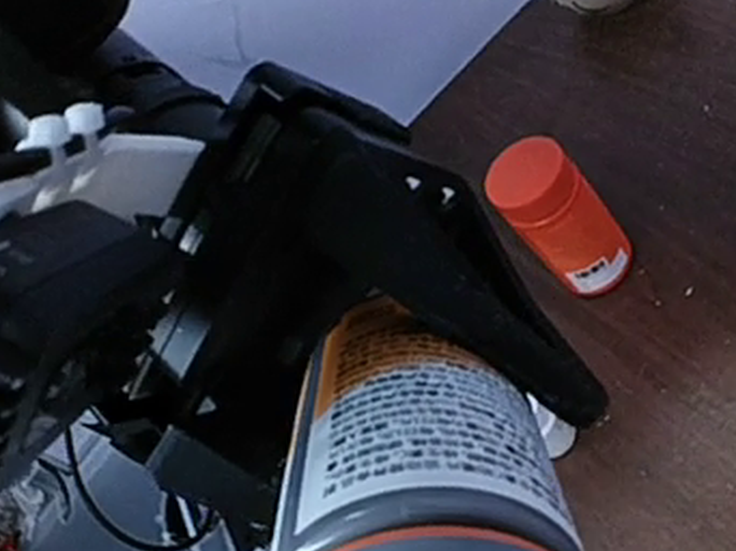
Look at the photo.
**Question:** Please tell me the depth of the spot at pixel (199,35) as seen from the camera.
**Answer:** 64.8 cm

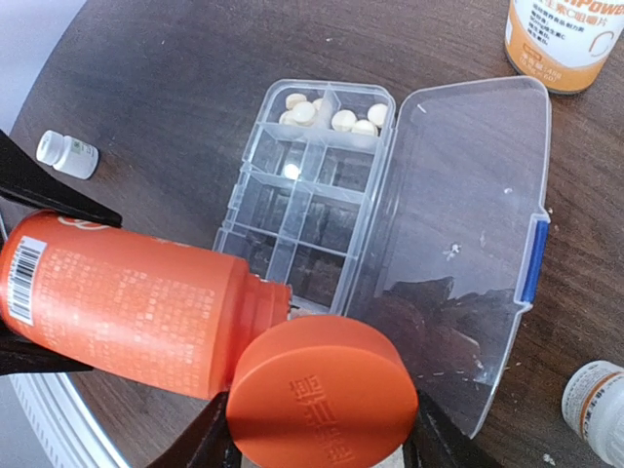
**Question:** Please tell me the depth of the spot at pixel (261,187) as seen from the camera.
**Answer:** 16.8 cm

